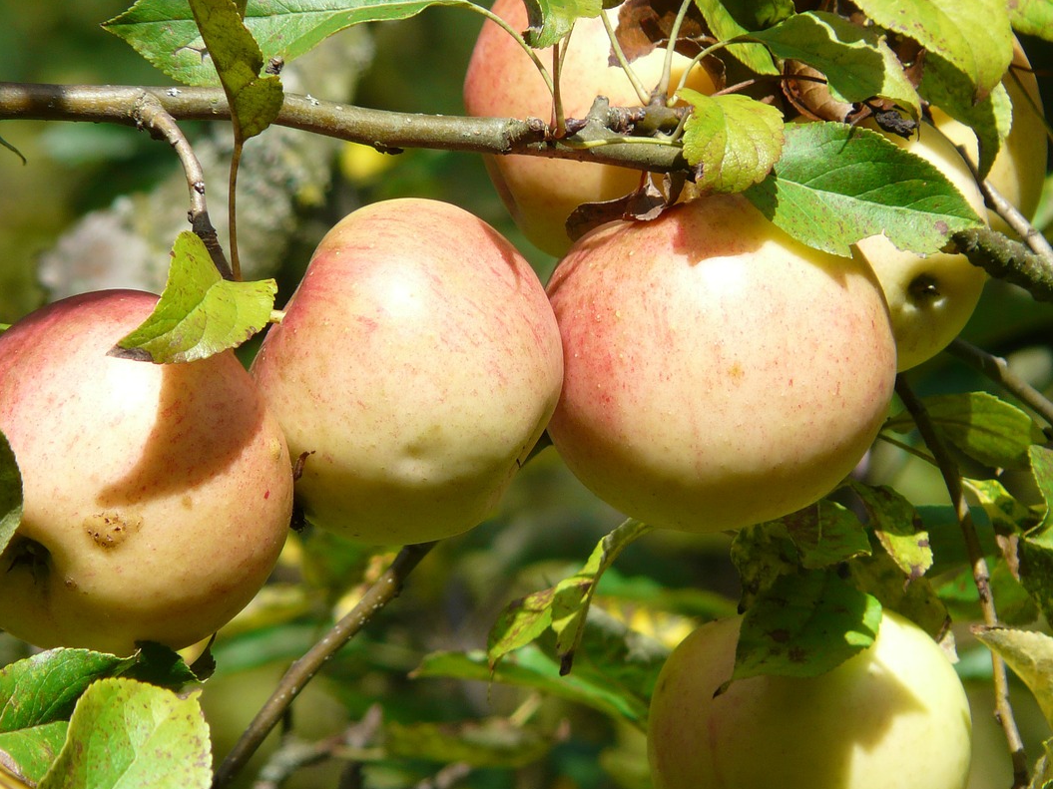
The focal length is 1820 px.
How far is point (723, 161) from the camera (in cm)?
33.7
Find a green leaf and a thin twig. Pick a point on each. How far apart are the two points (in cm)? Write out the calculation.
Green leaf: pixel (275, 12), depth: about 36.6 cm
Thin twig: pixel (979, 574), depth: about 39.7 cm
Gap in the image plane: about 19.1 cm
Depth gap = 39.7 - 36.6 = 3.1 cm
Straight-line distance = sqrt(gap in the image plane^2 + depth gap^2) = sqrt(19.1^2 + 3.1^2) = 19.3 cm
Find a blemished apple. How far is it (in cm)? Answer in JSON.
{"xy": [127, 482], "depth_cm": 32.5}
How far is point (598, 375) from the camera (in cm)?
36.0
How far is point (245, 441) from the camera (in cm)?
33.5
